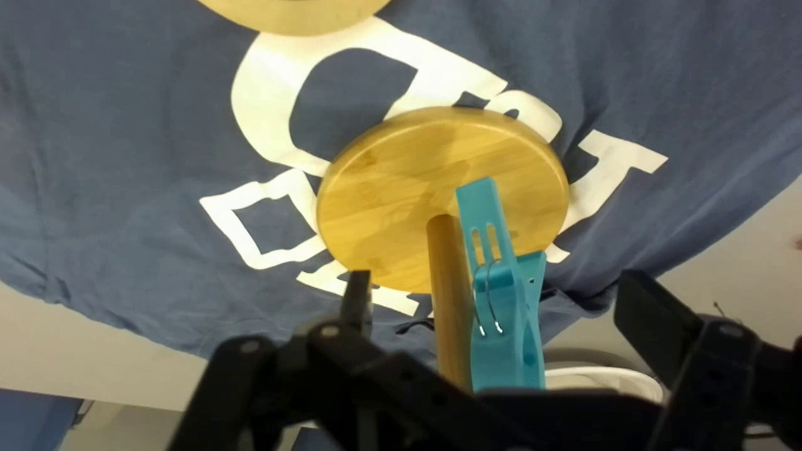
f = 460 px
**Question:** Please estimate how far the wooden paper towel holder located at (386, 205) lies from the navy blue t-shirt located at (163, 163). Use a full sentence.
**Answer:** The navy blue t-shirt located at (163, 163) lies at a distance from the wooden paper towel holder located at (386, 205) of about 135mm.

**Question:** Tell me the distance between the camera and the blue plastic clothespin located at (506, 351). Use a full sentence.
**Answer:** The blue plastic clothespin located at (506, 351) appears at a camera distance of 210mm.

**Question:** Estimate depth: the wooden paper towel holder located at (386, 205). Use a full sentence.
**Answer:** The estimated depth of the wooden paper towel holder located at (386, 205) from the camera is 286mm.

